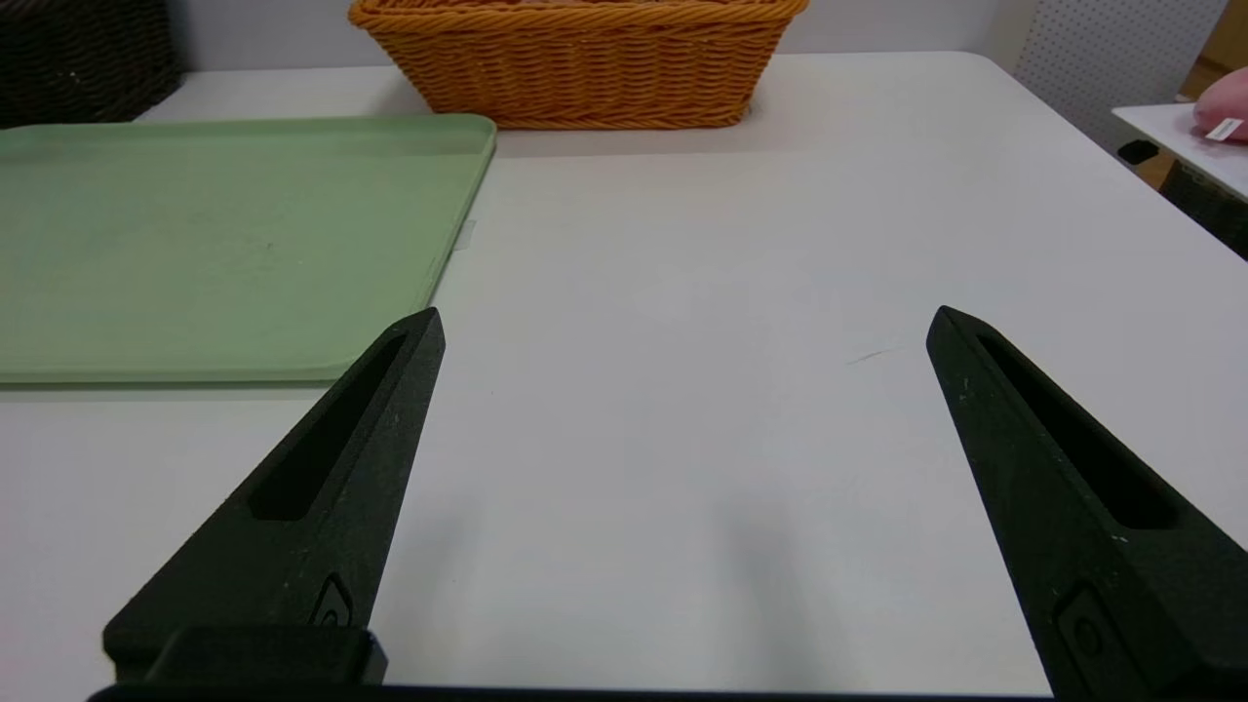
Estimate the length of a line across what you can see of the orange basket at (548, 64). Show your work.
Actual size ≈ 24.5 cm
Edge pixels: (397, 64), (765, 64)
Apparent size = 765 - 397 = 368 px
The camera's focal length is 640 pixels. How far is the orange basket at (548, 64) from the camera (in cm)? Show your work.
Depth = focal length · actual size / apparent size = 640 · 24.5 / 368 = 42.6 cm
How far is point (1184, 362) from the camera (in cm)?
26.2
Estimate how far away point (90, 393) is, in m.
0.271
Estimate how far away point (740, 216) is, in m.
0.362
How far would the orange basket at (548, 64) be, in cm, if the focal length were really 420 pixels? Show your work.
Depth = focal length · actual size / apparent size = 420 · 24.5 / 368 = 28.0 cm
